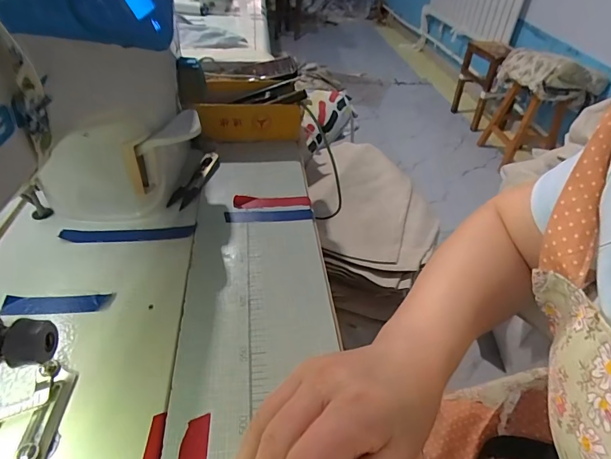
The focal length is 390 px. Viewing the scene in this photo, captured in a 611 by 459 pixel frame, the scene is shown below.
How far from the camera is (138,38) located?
0.286 metres

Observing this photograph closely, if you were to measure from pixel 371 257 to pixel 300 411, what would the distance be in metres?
0.410

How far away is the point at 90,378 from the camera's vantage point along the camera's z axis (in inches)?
10.45

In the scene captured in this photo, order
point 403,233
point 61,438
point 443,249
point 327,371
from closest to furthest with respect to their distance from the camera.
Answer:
point 327,371, point 61,438, point 443,249, point 403,233

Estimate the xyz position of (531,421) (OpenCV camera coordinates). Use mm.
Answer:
(188, 160, 324)

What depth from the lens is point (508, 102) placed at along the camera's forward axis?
193.4 cm

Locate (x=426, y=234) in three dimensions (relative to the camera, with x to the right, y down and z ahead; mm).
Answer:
(201, 8, 648)

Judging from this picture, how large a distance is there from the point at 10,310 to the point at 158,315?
11.2 centimetres

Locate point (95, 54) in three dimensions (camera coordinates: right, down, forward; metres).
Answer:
(-0.126, -0.106, 0.235)

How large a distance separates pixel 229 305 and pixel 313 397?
13.3 centimetres

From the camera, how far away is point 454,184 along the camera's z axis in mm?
1845

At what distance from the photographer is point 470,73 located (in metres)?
2.258

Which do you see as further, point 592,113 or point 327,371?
point 592,113

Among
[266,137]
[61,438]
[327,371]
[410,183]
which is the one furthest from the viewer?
[410,183]

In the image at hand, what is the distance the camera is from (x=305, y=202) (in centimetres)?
42.5

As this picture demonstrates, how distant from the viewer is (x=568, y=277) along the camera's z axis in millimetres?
232

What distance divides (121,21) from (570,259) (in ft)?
1.084

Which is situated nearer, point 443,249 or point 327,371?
point 327,371

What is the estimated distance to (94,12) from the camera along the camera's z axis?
23.9 centimetres

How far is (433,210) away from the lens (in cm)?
172.0

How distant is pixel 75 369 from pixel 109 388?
3.0 centimetres

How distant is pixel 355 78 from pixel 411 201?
7.508 feet

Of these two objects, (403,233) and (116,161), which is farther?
(403,233)
